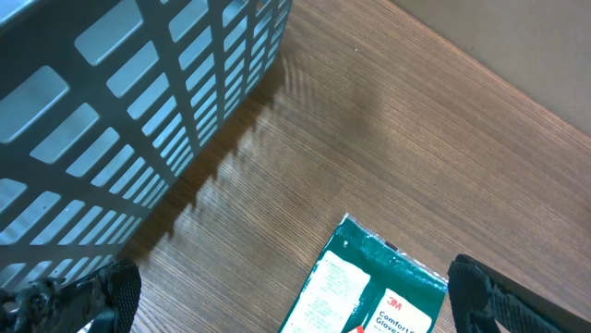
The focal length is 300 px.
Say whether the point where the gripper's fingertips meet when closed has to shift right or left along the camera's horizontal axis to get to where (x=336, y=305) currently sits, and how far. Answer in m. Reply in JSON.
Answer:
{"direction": "right", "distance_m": 0.040}

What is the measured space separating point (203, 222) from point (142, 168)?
0.433ft

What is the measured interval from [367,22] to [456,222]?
11.66 inches

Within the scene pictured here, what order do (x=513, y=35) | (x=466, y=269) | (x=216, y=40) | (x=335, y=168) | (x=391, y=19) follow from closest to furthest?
(x=466, y=269), (x=216, y=40), (x=335, y=168), (x=513, y=35), (x=391, y=19)

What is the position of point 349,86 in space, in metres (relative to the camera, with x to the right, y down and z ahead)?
(0.068, -0.105, 0.391)

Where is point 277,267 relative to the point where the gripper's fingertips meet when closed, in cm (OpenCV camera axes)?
(-1.9, 7.0, 21.6)

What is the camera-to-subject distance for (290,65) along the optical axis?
15.32 inches

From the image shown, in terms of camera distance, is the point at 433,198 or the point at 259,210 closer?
the point at 259,210

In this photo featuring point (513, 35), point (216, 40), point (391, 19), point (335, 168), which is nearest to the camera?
point (216, 40)

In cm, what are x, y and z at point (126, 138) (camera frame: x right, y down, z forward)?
(-8.9, -1.5, 15.4)

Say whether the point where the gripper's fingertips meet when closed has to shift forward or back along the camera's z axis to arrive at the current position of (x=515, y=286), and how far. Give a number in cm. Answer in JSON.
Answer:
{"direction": "back", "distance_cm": 2.2}

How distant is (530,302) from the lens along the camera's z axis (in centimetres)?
6.7

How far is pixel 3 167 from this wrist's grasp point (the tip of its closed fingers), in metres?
0.102

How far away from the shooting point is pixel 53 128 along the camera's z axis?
0.107 meters

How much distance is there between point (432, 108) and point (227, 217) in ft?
0.975

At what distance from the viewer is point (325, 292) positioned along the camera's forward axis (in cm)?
29.7

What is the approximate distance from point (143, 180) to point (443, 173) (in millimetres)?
331

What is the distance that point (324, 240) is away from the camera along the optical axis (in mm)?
326

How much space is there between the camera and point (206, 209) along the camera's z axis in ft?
1.048

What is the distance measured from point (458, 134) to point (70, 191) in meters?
0.409

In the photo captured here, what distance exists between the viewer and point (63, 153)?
0.119 m

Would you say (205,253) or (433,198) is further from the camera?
(433,198)

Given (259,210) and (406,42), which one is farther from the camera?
(406,42)

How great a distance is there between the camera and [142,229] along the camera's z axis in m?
0.305

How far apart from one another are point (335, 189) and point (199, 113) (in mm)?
179

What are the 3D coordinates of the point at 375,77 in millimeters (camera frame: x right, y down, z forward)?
(105, -121, 401)

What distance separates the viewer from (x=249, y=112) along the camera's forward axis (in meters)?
0.361
